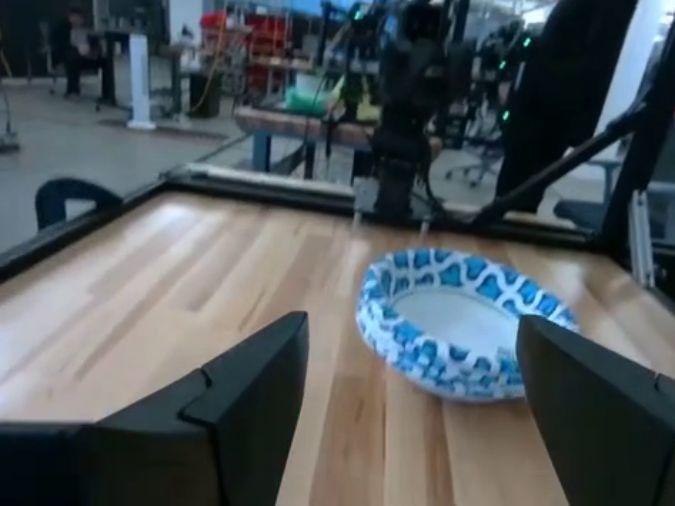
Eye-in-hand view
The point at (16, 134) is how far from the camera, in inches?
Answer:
164.2 inches.
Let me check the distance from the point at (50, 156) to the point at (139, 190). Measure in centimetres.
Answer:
375.0 centimetres.
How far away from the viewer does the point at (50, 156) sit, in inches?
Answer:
151.0 inches.
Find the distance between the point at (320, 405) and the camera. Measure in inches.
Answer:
13.6 inches.
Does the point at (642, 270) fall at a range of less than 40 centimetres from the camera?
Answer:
No.
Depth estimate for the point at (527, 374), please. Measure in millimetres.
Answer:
97 millimetres.
